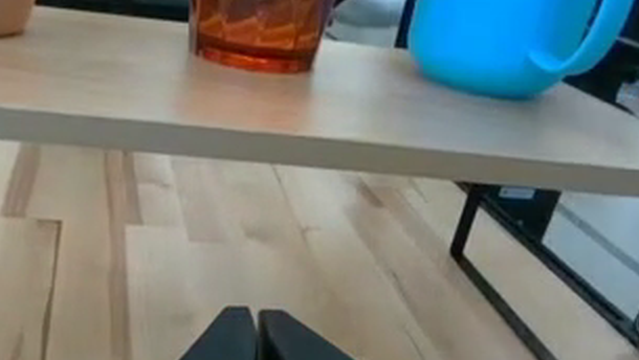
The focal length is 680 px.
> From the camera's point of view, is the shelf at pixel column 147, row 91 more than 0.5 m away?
no
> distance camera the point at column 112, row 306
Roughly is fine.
0.38 m from the camera.
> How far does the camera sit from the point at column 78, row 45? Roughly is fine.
0.32 m, roughly.
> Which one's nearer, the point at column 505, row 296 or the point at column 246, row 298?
The point at column 246, row 298.
